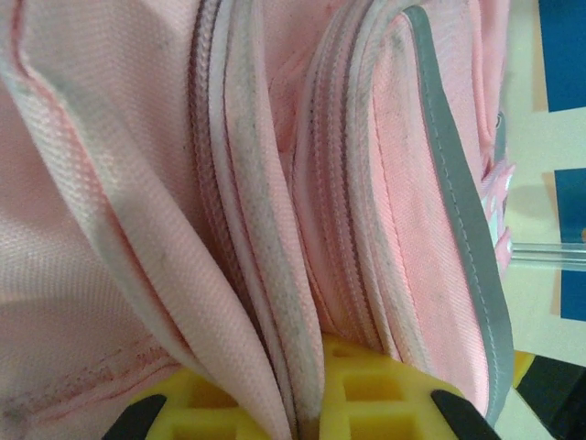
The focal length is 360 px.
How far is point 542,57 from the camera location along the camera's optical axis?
384 millimetres

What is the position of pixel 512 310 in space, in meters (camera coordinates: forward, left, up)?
(0.726, -0.445, -0.188)

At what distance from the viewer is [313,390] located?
6.4 cm

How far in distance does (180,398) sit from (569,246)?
845mm

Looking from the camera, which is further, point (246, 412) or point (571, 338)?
point (571, 338)

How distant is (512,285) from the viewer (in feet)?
2.455

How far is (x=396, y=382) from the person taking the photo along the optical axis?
6.7cm

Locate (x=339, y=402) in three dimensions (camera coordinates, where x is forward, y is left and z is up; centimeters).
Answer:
(6.0, -0.8, -3.1)

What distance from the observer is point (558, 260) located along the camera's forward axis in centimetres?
71.3

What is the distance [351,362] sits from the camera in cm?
7.4

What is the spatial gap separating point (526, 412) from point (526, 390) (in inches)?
16.97

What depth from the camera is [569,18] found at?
0.345 metres

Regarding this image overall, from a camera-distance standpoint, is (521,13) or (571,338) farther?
(571,338)

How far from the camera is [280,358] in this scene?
6.7cm

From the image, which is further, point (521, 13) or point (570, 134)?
point (570, 134)

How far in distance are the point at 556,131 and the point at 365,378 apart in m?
0.534
